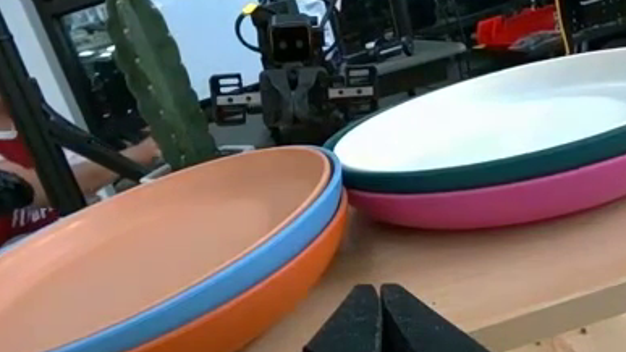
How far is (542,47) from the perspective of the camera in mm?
2410

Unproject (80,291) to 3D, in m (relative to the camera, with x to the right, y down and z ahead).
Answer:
(-0.115, 0.057, 0.260)

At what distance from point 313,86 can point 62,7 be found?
312.2 cm

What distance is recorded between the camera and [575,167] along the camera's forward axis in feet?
0.616

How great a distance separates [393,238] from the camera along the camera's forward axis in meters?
0.247

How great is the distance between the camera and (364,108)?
58.6cm

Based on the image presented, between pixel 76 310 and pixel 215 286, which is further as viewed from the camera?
pixel 76 310

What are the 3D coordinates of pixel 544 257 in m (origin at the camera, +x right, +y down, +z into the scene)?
(0.086, 0.030, 0.191)

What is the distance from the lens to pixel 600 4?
7.424 feet

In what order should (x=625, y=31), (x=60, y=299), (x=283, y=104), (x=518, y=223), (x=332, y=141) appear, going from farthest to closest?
1. (x=625, y=31)
2. (x=283, y=104)
3. (x=332, y=141)
4. (x=60, y=299)
5. (x=518, y=223)

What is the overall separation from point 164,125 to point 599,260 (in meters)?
0.518

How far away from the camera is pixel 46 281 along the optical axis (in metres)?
0.278

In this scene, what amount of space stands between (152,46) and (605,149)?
1.719 feet

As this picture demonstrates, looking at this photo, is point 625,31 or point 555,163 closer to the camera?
point 555,163

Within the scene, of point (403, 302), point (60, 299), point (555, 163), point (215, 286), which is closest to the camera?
point (403, 302)

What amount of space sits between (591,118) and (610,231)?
0.363 feet

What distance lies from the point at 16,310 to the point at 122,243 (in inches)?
2.63

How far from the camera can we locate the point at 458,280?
19.3 cm

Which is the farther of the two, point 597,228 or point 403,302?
point 597,228

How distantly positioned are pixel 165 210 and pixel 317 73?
28.5cm

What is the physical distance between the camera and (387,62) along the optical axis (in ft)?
3.757

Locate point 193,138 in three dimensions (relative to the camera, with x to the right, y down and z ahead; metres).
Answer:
(-0.142, -0.044, 0.639)

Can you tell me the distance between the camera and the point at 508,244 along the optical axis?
208 millimetres
